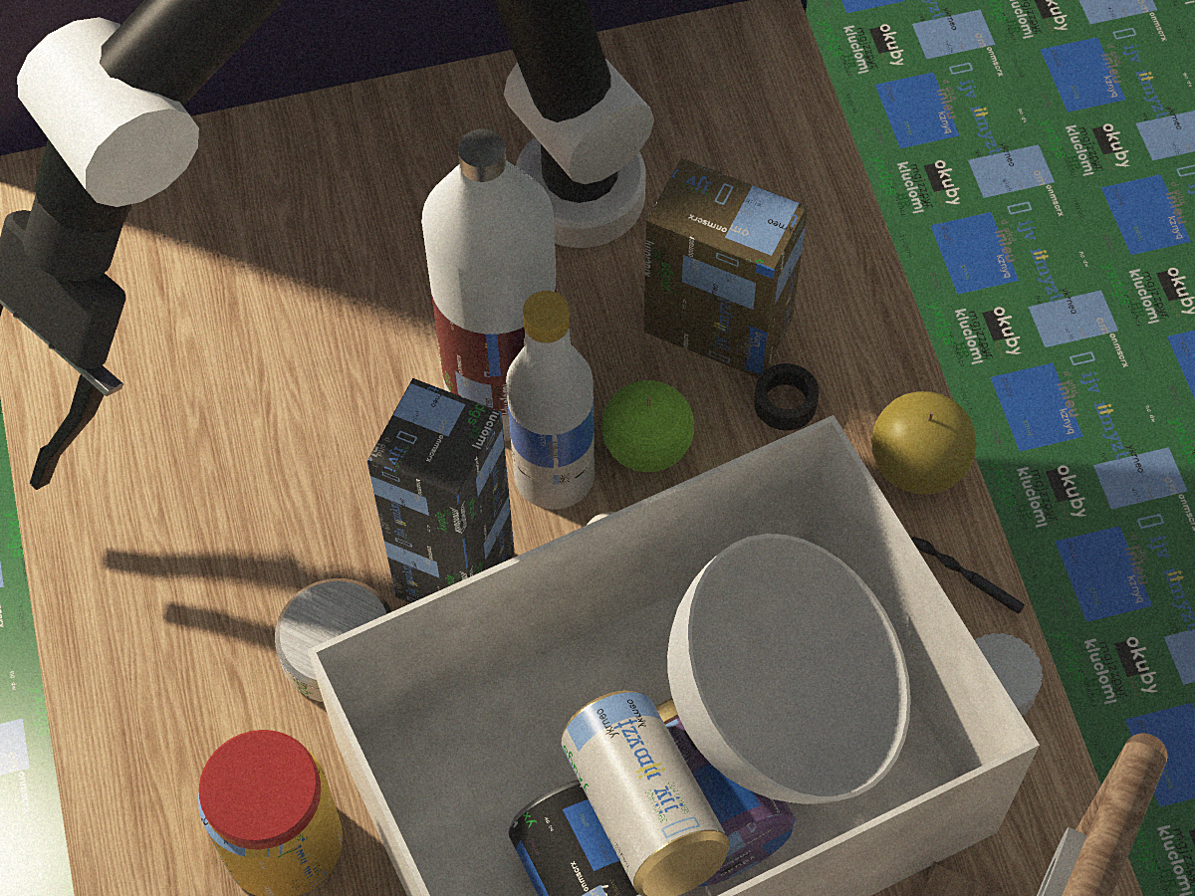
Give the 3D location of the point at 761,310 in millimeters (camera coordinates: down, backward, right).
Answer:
(-100, -1595, 119)

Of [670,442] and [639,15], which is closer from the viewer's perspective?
[670,442]

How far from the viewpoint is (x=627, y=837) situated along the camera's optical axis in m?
1.363

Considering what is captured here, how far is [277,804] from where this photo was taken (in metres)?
1.400

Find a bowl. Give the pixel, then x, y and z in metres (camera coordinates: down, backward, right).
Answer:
(789, 672), at (0.152, -1.491, 0.130)

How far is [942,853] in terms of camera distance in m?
1.485

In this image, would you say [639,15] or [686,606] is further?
[639,15]

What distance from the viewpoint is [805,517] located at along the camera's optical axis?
158.5 centimetres

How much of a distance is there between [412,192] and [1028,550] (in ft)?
3.491

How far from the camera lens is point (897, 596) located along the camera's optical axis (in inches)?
58.57

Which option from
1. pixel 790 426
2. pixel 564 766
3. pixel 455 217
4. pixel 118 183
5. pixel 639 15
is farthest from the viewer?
pixel 639 15

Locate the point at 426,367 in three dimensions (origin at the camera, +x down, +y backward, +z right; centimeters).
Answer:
(-6.1, -168.6, -13.1)

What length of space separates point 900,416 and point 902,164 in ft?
4.168

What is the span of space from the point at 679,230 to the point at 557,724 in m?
0.358

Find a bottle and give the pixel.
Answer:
(485, 266)

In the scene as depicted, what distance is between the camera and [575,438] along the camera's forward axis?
1.543m

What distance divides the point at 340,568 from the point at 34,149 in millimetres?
461

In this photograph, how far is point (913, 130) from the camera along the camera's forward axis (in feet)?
9.274

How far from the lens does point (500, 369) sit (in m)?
1.562
